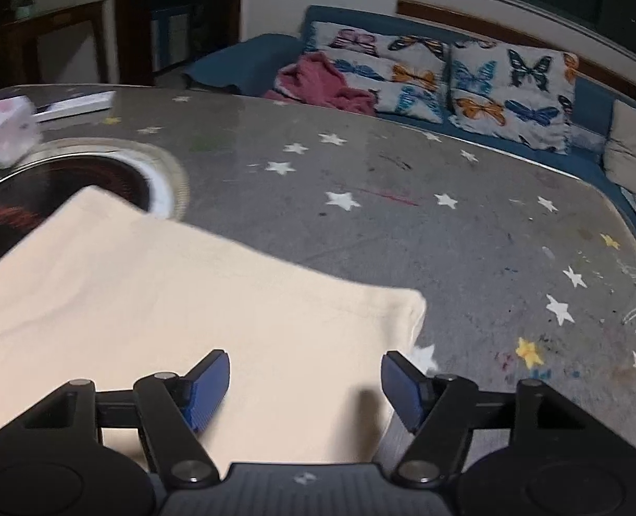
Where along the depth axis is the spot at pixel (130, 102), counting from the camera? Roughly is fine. around 18 inches
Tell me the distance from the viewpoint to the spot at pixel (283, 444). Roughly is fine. around 6 inches
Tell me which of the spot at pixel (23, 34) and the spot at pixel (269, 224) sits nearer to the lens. the spot at pixel (269, 224)
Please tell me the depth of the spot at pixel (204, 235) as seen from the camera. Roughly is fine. around 10 inches
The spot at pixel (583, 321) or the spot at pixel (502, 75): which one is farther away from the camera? the spot at pixel (502, 75)
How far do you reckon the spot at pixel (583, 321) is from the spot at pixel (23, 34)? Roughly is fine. around 89 inches
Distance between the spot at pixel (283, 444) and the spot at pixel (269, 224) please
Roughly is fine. around 6 inches
